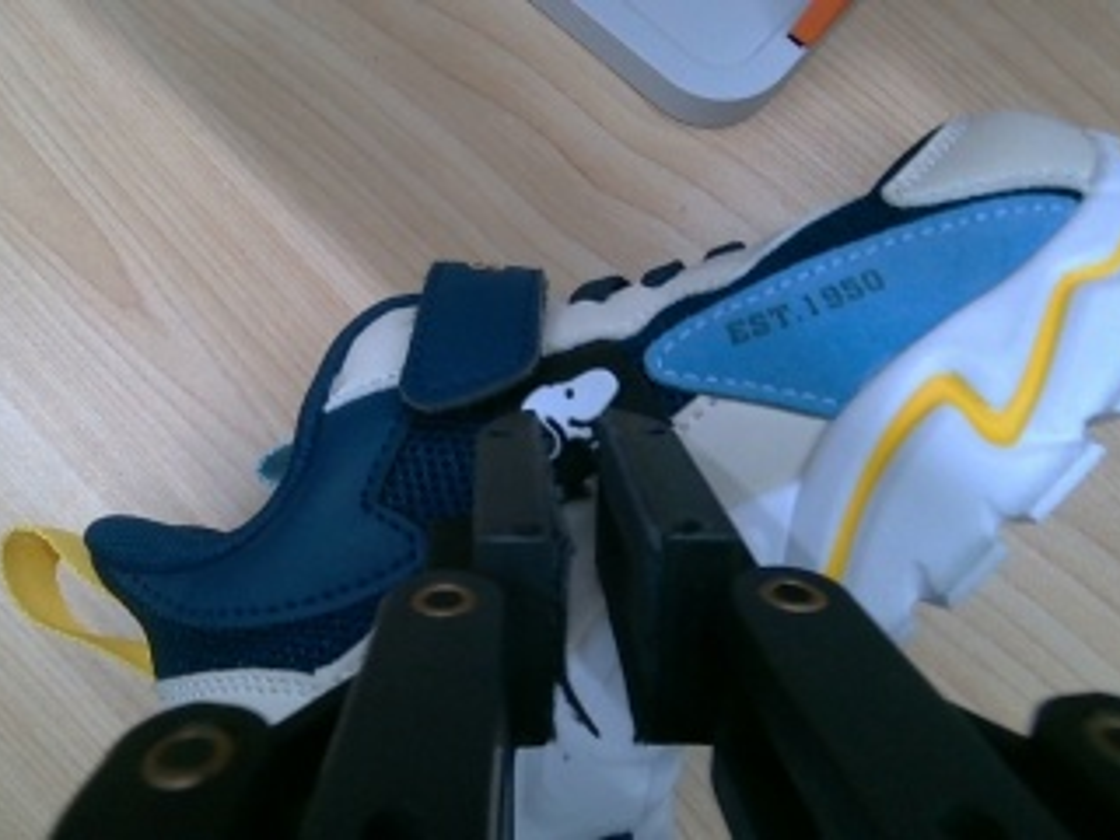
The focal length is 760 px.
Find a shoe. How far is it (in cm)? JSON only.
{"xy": [880, 362], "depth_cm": 11.0}
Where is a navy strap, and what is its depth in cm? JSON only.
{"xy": [477, 320], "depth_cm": 10.8}
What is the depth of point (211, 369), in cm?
19.1
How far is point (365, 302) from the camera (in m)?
0.194
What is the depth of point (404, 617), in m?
0.067
